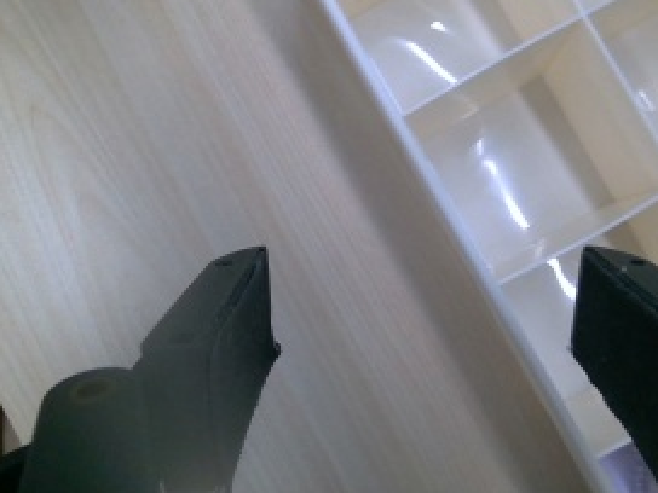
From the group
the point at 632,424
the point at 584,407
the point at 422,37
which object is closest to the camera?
the point at 632,424

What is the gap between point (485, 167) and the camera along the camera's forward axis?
0.649 ft

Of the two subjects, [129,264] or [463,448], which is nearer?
[463,448]

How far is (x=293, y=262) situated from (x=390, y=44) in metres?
0.094

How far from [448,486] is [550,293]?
0.275 ft

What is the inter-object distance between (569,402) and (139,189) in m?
0.188

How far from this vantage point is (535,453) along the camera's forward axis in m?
0.191

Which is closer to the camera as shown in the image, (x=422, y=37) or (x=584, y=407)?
(x=584, y=407)

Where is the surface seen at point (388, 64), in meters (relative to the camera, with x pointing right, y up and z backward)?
(0.024, 0.072, -0.205)

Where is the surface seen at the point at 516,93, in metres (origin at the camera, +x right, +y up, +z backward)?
(0.072, 0.059, -0.197)

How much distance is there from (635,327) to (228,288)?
6.4 centimetres

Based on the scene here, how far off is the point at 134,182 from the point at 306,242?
0.075 meters

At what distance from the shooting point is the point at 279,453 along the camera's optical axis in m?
0.208

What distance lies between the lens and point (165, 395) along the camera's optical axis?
70mm

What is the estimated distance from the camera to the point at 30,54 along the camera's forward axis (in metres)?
0.228

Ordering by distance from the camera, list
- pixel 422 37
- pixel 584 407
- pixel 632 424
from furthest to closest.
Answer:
pixel 422 37
pixel 584 407
pixel 632 424

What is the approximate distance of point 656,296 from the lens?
7.4cm

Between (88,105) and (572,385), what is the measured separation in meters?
0.222

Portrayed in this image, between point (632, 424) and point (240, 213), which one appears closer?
point (632, 424)

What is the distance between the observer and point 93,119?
0.734 feet

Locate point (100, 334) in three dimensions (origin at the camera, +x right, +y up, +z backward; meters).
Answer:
(-0.092, -0.036, -0.221)

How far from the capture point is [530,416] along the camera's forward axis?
0.629ft

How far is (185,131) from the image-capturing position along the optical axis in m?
0.217
